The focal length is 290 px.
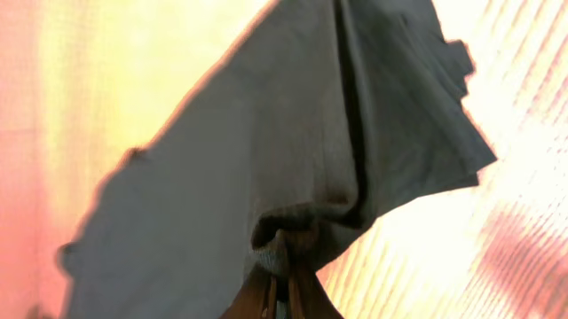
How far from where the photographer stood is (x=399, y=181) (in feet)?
0.769

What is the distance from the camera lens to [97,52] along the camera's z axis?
39.3 centimetres

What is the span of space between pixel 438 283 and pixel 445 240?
4.0cm

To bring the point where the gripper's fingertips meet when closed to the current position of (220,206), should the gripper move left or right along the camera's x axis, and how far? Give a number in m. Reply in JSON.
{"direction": "left", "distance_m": 0.069}

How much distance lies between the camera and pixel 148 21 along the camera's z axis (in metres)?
0.337

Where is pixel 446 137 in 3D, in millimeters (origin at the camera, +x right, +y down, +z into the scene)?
(124, -15, 215)

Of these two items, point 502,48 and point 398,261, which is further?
point 398,261

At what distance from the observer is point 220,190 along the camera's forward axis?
32.6 cm

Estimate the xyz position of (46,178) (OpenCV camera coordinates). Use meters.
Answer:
(-0.435, 0.038, 0.528)

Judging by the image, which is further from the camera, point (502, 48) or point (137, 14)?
point (137, 14)

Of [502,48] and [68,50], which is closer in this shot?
[502,48]

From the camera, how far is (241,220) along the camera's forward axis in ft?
1.040

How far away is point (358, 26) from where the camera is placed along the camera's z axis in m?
0.224

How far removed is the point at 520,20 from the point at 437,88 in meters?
0.061

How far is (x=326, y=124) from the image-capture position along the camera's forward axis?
25.1 centimetres

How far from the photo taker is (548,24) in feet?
0.592

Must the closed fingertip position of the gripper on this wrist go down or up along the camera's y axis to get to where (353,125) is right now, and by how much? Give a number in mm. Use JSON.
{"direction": "up", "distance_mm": 62}

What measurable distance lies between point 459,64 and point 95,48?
0.436 m

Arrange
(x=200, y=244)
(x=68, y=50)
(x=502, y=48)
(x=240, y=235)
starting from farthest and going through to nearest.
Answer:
1. (x=68, y=50)
2. (x=200, y=244)
3. (x=240, y=235)
4. (x=502, y=48)

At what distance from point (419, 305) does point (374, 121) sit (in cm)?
16.7

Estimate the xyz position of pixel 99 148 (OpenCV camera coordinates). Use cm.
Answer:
(-27.4, -1.5, 43.1)

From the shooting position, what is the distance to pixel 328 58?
0.788 ft

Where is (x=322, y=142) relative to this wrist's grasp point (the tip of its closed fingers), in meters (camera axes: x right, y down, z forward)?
(0.036, -0.049, 0.160)

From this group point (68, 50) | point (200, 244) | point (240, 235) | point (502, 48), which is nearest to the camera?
point (502, 48)

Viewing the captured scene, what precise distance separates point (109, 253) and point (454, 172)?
0.480m

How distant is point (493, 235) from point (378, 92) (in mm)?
139

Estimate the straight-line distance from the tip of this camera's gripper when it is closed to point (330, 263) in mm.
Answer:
209
